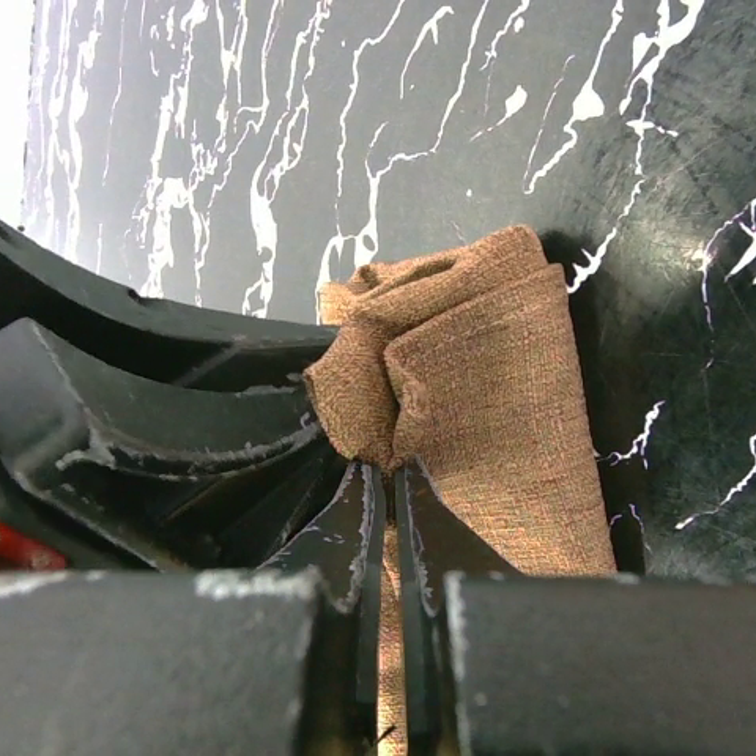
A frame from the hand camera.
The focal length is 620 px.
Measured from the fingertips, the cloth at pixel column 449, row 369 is 1 inch away.
